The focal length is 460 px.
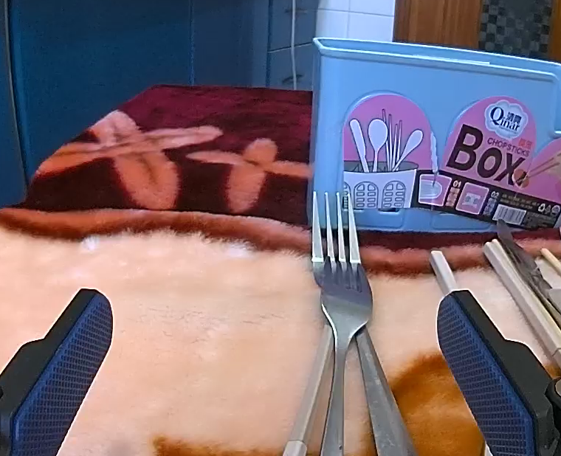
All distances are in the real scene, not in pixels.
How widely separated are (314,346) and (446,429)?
64 mm

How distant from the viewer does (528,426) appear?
0.065 m

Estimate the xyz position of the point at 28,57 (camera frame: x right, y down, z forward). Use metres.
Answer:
(-0.393, -0.253, 0.592)

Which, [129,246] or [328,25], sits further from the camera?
[328,25]

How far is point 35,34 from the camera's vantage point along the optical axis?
586mm

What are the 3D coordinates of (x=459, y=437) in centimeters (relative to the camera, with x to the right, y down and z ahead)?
(6.3, 7.7, 14.4)

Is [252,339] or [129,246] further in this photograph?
[129,246]

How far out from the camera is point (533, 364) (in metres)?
0.079

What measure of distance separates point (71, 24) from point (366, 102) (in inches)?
24.63

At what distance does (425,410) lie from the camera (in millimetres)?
156

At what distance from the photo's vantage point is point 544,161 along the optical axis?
0.826ft

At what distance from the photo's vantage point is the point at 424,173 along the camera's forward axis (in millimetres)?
253

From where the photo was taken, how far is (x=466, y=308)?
10.2cm

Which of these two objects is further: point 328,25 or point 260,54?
point 328,25

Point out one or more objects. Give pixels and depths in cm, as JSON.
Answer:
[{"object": "light blue utensil box", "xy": [444, 149], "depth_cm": 24.5}, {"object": "steel fork", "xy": [338, 365], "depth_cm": 17.2}, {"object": "steel handle", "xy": [396, 447], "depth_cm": 14.1}]

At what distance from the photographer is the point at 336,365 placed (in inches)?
6.76

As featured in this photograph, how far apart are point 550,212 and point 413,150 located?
118mm

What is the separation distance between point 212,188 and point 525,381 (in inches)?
10.17
